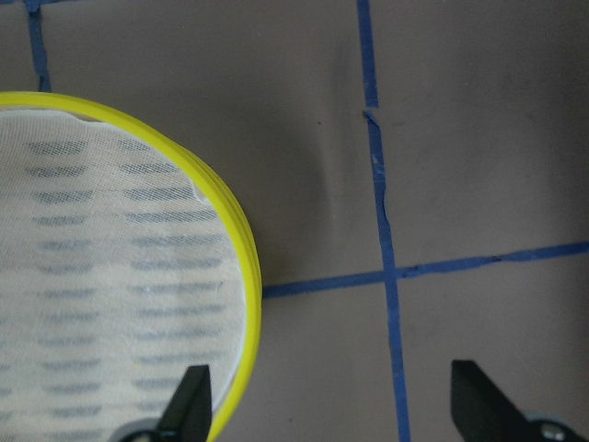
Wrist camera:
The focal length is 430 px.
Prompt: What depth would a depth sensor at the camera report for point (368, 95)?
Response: 33.3 centimetres.

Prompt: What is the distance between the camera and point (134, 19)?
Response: 31.4 centimetres.

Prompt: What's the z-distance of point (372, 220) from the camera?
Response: 34.1 centimetres.

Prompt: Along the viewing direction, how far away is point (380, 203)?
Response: 34.0 centimetres.

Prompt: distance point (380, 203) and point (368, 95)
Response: 8.5 centimetres.

